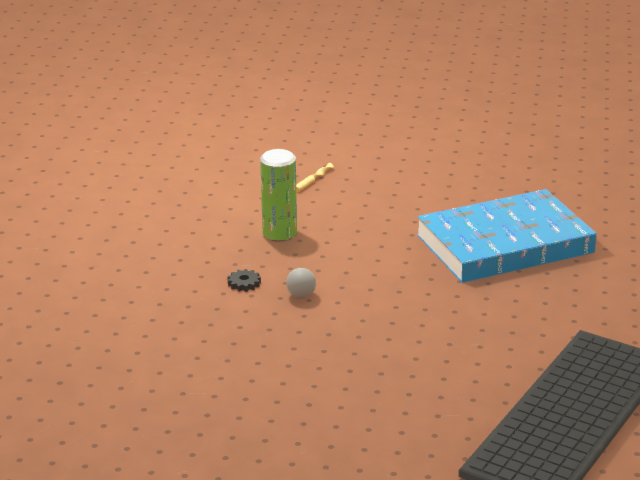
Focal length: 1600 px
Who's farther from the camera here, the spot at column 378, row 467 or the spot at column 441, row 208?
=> The spot at column 441, row 208
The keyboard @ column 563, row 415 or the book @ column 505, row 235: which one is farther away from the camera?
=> The book
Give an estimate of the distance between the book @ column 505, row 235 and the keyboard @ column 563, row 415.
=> Approx. 0.43 metres
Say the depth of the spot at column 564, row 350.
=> Approx. 2.14 metres
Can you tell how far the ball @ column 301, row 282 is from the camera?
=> Approx. 2.26 metres
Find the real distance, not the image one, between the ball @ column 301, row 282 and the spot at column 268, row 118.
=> Approx. 0.61 metres
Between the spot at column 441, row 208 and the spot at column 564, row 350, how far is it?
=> Approx. 0.44 metres
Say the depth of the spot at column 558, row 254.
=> Approx. 2.36 metres
